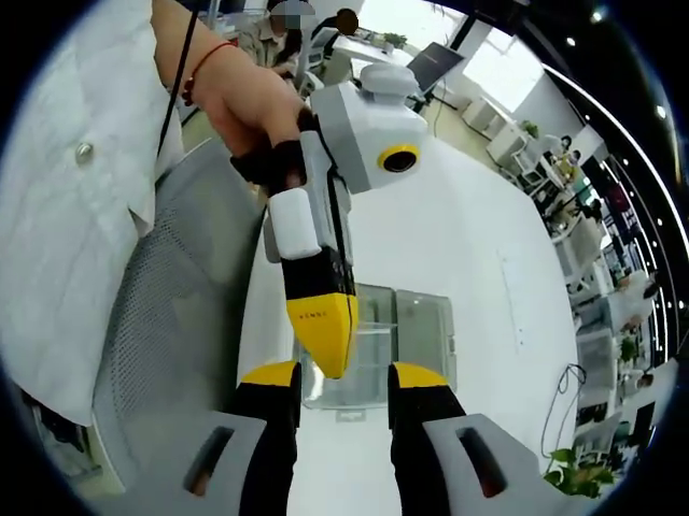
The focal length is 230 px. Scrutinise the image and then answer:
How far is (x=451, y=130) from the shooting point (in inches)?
112.80

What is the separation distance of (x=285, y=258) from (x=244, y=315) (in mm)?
211

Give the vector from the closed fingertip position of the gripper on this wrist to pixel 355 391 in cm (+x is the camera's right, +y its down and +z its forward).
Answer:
(1.0, 11.4, 15.0)

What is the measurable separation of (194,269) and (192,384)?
0.133 metres

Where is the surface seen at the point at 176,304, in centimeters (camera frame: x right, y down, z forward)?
(-18.2, 4.5, 19.2)

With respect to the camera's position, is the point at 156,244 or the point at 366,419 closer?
the point at 156,244

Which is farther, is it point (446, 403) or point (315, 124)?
point (315, 124)

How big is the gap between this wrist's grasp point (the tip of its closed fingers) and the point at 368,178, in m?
0.124

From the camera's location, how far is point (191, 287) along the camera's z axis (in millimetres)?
217

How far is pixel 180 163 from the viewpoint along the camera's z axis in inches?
6.96

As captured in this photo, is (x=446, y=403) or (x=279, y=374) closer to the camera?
(x=446, y=403)

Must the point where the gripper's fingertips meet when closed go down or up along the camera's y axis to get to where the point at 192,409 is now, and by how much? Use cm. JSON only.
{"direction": "down", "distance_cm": 9.5}

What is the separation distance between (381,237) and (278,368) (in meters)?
0.342

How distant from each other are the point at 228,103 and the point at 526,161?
3.761 m

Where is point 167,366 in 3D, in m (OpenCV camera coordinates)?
(-0.177, 0.103, 0.157)

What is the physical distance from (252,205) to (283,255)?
0.857 feet

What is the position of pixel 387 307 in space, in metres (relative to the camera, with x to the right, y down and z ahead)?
(0.059, 0.065, 0.319)

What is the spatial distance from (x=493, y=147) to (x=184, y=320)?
14.104ft

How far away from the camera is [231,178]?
0.261 metres

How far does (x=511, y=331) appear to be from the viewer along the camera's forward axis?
0.421 m

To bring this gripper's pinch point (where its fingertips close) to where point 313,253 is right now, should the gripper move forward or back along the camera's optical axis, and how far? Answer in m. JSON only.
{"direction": "back", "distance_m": 0.020}

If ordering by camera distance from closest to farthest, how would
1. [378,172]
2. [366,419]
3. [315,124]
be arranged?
[315,124], [378,172], [366,419]

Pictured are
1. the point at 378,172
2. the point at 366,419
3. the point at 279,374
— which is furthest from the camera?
the point at 366,419

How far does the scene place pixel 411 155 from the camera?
131mm

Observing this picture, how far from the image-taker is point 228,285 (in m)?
0.285

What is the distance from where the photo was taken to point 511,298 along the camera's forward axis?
0.470 meters

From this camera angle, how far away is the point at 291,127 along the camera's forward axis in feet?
0.362
